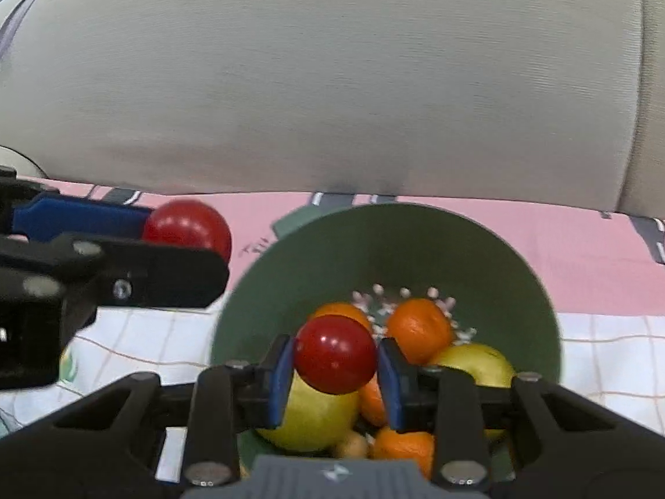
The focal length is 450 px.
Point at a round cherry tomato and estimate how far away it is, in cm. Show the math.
Pixel: (335, 352)
Edges: (335, 314), (335, 394)
Apparent size = 394 − 314 = 80 px
Real size ≈ 2.8 cm
Distance = focal length × real size ÷ apparent size = 450 × 2.8 ÷ 80 = 15.8 cm
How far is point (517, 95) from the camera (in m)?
0.336
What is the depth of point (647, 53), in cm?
28.7
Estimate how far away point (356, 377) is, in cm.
14.5
